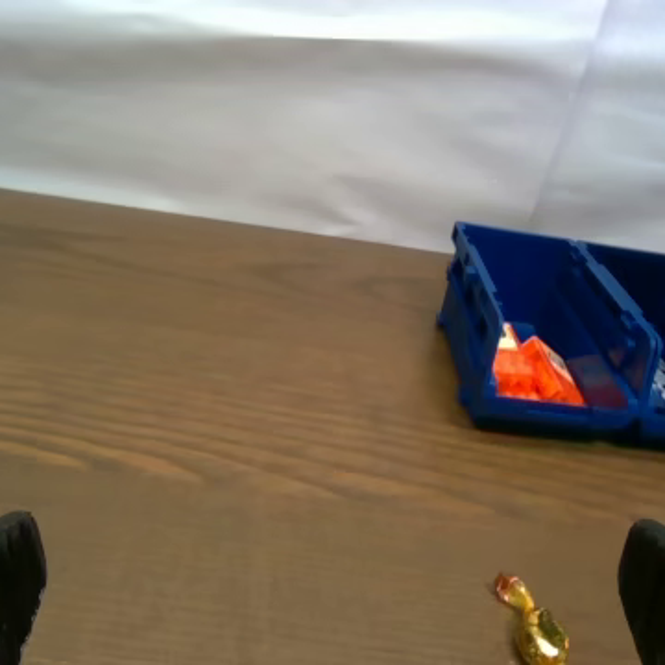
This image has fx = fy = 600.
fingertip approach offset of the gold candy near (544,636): 11 cm
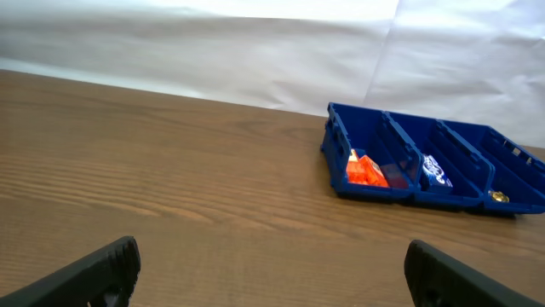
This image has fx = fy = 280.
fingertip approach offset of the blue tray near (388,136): 34 cm
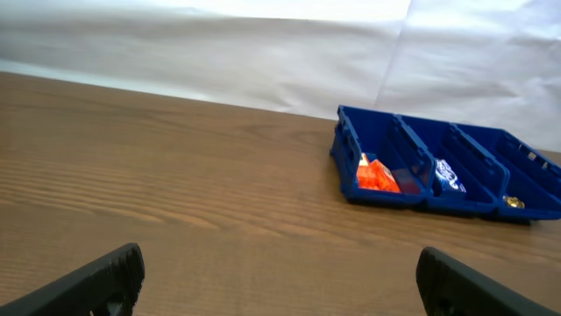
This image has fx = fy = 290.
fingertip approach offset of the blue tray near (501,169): 26 cm
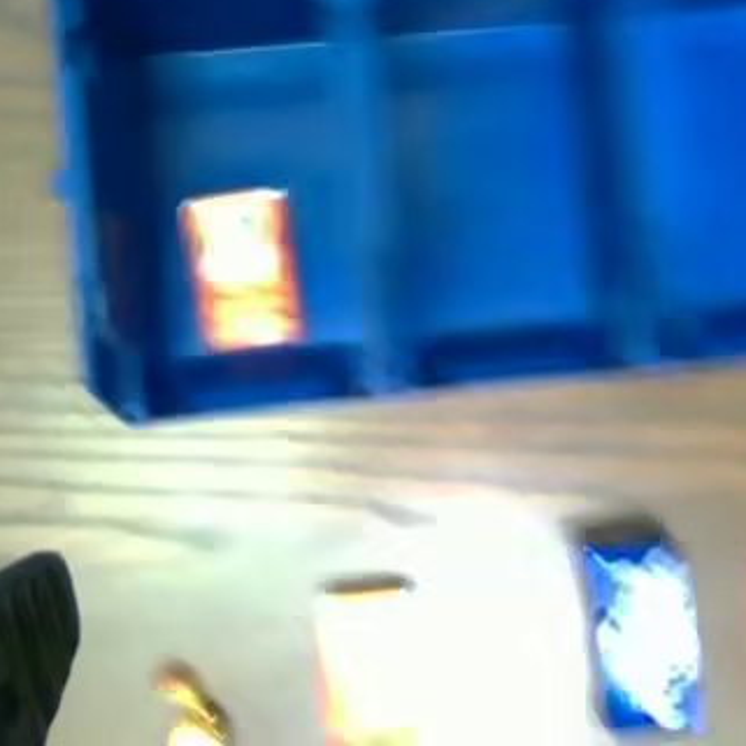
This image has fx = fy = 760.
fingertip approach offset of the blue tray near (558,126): 28 cm
